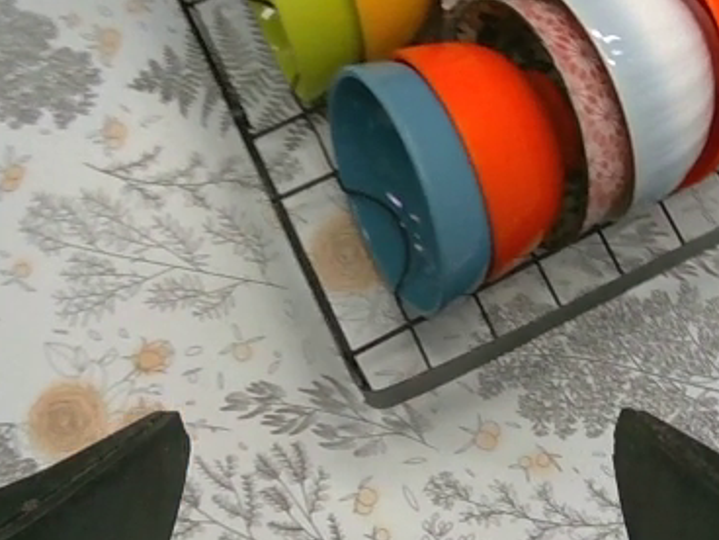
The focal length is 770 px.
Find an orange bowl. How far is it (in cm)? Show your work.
Position in the image: (503, 114)
Endpoints: (458, 44), (541, 239)
Apparent span = sqrt((541 - 458)**2 + (239 - 44)**2) = 212 px
Physical span ~ 8.8 cm
Distance from the camera = focal length * physical span / apparent span = 770 * 8.8 / 212 = 32.0 cm
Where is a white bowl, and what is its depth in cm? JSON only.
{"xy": [645, 36], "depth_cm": 29.5}
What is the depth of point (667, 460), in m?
0.118
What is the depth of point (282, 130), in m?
0.427
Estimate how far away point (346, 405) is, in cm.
39.4
